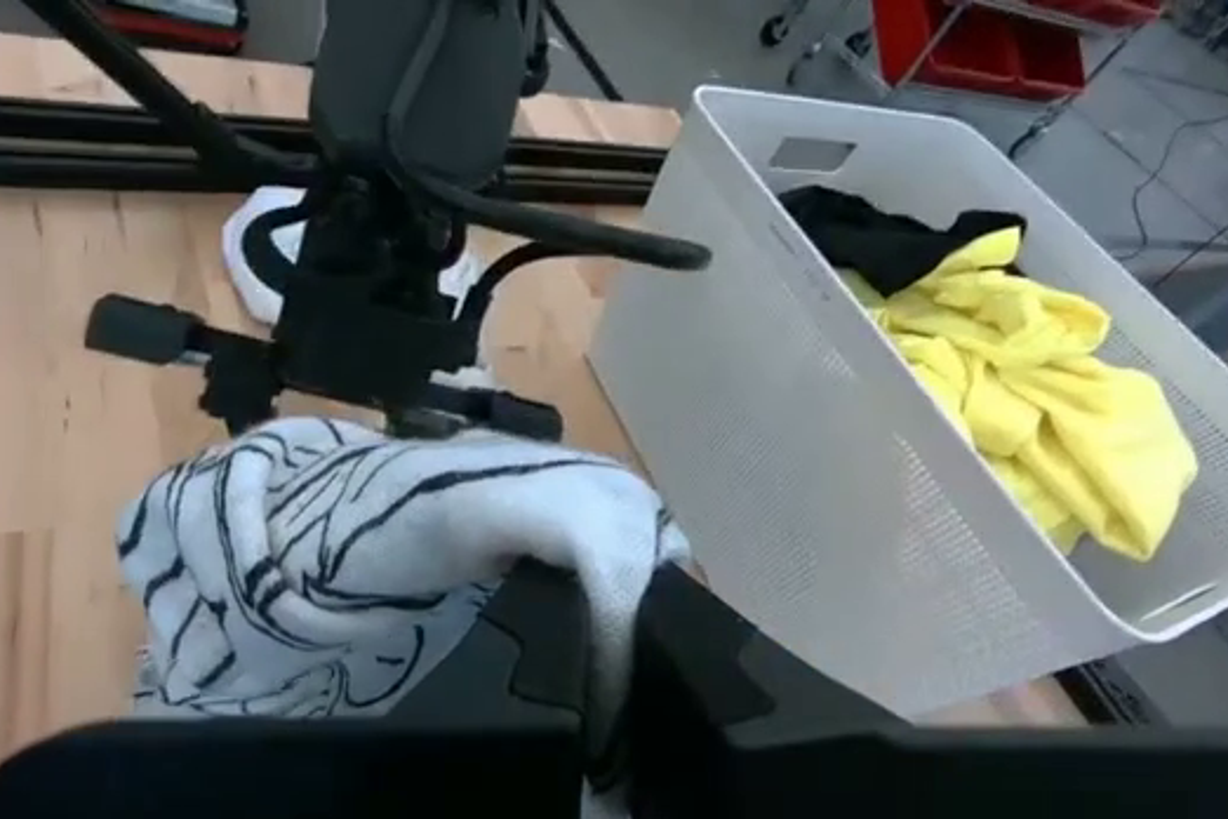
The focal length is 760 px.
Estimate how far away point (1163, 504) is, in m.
0.41
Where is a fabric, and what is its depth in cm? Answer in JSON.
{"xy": [873, 243], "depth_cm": 49.4}
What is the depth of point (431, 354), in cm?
25.4
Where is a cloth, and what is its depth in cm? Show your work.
Pixel: (1062, 415)
Edge pixels: (942, 262), (1164, 534)
Size in pixels = √((1164 - 942)² + (534 - 262)²) = 351 px
Physical size ≈ 19.2 cm
Depth = focal length · physical size / size in pixels = 760 · 19.2 / 351 = 41.6 cm
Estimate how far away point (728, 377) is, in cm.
46.0
